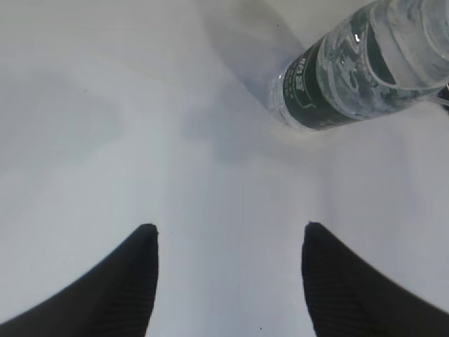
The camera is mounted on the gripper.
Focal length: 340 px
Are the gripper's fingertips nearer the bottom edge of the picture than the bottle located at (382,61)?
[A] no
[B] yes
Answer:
[B]
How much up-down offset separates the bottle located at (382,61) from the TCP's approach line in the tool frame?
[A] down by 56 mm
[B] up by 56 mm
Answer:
[B]
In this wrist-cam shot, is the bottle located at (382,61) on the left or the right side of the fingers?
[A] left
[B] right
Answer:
[B]
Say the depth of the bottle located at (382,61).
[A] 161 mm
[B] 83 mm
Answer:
[A]
